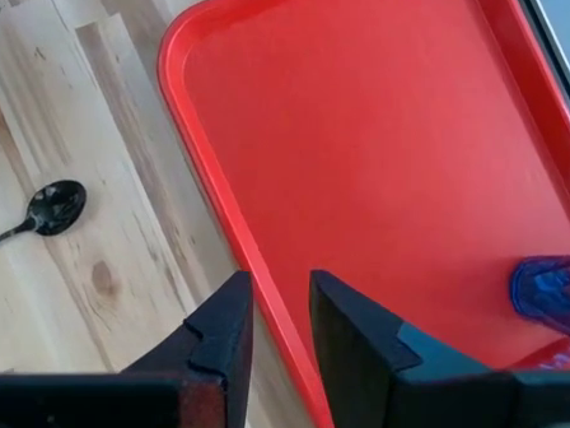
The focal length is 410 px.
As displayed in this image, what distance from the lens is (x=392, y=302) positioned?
403 mm

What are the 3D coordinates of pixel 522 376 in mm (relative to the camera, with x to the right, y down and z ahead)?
(23, 16, 42)

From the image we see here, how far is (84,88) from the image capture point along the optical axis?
361 mm

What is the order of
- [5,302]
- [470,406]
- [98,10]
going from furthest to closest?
[98,10] → [5,302] → [470,406]

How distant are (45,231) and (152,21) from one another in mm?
217

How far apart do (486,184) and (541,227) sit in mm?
72

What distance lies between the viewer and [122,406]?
0.03 metres

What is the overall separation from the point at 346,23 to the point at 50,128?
300 millimetres

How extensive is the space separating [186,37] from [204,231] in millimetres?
179

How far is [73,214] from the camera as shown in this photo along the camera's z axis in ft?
1.09

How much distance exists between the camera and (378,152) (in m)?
0.41

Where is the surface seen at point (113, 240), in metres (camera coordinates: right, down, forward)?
(-0.154, 0.023, 0.357)

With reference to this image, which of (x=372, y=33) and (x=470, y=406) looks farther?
(x=372, y=33)

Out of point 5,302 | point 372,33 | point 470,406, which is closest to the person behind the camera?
point 470,406

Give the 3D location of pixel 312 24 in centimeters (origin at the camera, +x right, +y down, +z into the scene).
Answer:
(2.6, -18.5, 40.7)

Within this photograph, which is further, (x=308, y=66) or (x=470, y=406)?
(x=308, y=66)

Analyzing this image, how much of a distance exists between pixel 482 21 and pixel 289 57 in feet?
0.68

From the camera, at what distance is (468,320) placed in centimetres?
41.7

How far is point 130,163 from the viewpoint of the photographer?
0.36m

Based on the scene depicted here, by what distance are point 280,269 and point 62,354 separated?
0.21 m

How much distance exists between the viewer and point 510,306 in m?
0.43

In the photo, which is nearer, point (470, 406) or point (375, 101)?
point (470, 406)

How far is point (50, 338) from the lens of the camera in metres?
0.34
